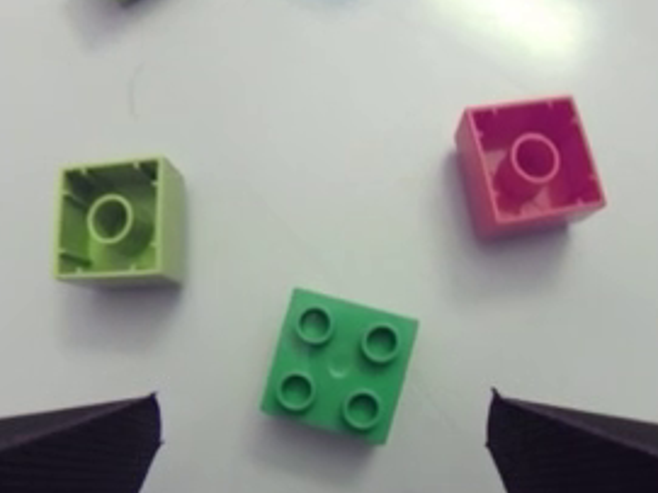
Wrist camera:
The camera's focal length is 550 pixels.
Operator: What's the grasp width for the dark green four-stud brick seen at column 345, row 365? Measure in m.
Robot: The dark green four-stud brick seen at column 345, row 365: about 0.031 meters.
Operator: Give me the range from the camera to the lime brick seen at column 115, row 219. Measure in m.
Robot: The lime brick seen at column 115, row 219 sits about 0.144 meters away.
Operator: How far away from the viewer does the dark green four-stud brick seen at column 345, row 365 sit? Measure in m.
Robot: About 0.129 meters.
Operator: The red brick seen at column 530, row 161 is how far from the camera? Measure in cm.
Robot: It's roughly 13.7 centimeters from the lens.
